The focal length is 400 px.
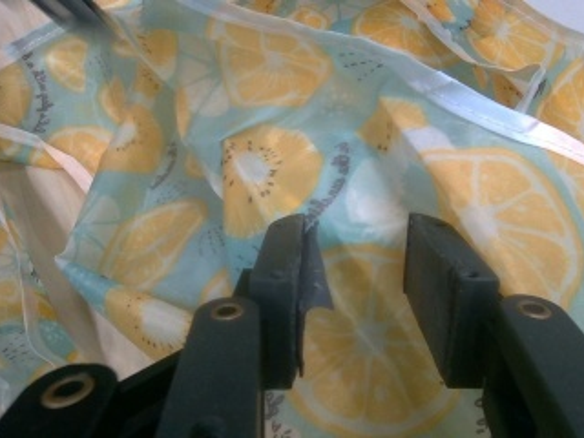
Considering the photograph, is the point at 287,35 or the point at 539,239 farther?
the point at 287,35

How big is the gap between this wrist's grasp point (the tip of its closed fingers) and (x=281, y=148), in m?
0.036

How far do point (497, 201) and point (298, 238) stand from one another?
0.044m

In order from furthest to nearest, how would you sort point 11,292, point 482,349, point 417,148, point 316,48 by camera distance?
point 11,292 > point 316,48 > point 417,148 > point 482,349

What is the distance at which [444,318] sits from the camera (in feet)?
0.232

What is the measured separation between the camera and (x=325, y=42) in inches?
4.38

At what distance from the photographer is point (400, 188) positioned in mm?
98

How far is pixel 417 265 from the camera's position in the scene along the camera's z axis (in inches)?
3.36

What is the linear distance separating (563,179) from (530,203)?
0.010 m

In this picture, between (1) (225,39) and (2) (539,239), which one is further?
(1) (225,39)

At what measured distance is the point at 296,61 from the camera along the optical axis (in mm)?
122

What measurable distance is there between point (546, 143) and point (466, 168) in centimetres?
1.9

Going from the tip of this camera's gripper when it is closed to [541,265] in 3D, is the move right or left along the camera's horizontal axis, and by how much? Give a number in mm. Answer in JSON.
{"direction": "right", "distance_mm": 34}

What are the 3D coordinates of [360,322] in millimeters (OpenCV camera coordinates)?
(17, 25, 96)

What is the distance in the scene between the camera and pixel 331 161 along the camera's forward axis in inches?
4.38

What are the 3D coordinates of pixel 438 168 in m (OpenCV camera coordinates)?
(0.034, -0.011, 0.088)

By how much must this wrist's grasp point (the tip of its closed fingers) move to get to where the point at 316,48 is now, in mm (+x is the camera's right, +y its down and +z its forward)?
(-10, -56, 3)

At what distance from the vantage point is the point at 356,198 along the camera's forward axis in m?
0.101

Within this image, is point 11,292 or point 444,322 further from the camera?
point 11,292

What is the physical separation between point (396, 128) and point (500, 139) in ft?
0.079

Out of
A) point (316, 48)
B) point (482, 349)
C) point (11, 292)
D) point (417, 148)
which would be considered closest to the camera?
point (482, 349)

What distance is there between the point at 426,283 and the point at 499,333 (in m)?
0.020

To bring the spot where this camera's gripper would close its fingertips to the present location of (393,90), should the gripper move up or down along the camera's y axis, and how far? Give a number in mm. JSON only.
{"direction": "up", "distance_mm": 39}

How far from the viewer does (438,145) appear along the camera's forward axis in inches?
3.57

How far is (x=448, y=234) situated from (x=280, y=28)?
0.079 metres

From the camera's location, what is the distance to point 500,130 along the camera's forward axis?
0.088 metres

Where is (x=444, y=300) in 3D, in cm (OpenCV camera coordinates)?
(2.8, 1.5, 7.1)
